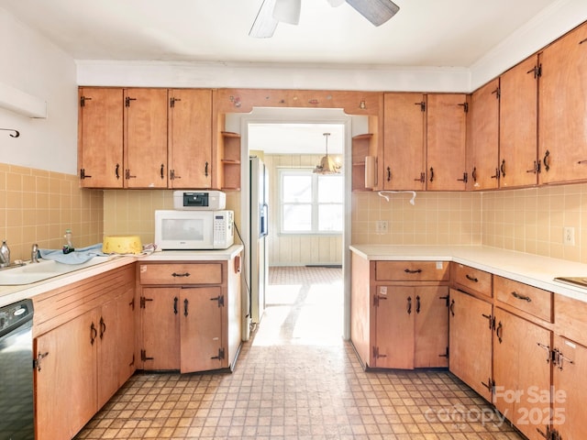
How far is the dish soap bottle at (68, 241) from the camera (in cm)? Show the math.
Edge pixels: (66, 229), (70, 253)
Actual size ~ 16.5 cm
Size in the image = sqrt((70 - 66)**2 + (253 - 229)**2) = 24 px
Focal length ~ 350 px
Distance = focal length * actual size / size in the image = 350 * 16.5 / 24 = 240.6 cm
